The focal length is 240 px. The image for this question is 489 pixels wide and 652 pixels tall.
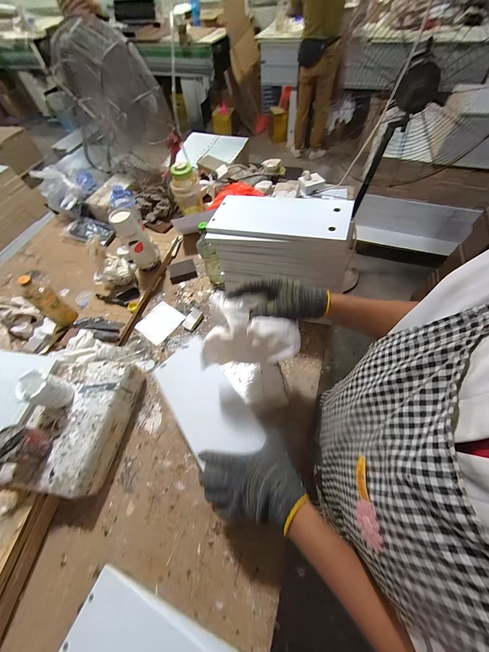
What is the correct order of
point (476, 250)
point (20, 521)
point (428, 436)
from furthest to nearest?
point (476, 250) > point (20, 521) > point (428, 436)

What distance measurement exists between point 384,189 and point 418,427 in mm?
1815

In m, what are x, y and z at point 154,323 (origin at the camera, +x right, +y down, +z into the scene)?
(-0.291, -0.006, 0.785)

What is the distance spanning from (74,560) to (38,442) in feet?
0.818

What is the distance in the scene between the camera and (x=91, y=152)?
1205 millimetres

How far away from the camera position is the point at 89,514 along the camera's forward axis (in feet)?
1.721

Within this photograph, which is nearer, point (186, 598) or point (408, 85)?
point (186, 598)

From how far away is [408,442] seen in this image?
21.0 centimetres

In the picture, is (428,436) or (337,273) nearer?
(428,436)

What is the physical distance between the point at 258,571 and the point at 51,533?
1.466ft

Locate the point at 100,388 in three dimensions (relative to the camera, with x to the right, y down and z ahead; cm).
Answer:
(-34.0, 14.9, 57.1)

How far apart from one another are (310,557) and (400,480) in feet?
0.656

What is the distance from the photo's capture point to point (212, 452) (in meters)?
0.409

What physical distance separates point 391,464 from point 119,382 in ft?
1.849

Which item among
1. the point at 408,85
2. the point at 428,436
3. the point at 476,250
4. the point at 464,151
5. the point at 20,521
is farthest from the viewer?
the point at 464,151

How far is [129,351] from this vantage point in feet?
2.316

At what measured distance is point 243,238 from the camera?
52.7 centimetres

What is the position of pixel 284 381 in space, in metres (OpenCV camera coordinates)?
(0.086, 0.120, 0.523)

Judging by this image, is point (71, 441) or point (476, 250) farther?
point (476, 250)

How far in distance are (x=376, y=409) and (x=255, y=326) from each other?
0.638 ft

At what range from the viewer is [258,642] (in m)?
0.389

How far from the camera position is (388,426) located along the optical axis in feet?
0.776

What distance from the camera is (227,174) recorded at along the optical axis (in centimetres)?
108.5
